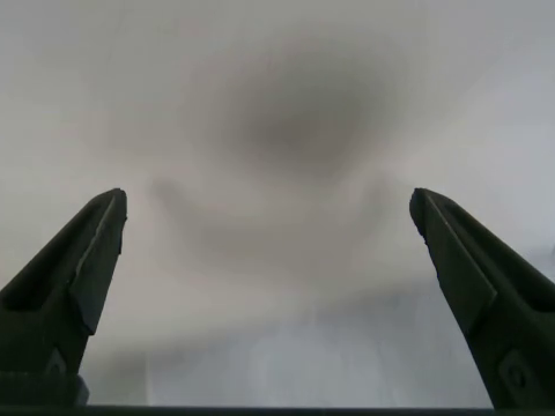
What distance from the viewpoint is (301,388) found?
2.446ft

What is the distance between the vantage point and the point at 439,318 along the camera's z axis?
2.170 ft

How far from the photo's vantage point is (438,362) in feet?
2.11

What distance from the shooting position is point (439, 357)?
646 mm

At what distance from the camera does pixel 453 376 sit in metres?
0.63

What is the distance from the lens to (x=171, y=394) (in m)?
0.90

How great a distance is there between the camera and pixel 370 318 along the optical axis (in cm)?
71.8

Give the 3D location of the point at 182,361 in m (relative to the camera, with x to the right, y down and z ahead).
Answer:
(-0.235, 0.376, 0.905)

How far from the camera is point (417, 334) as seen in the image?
2.198 feet

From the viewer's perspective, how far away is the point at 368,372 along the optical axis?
27.29 inches
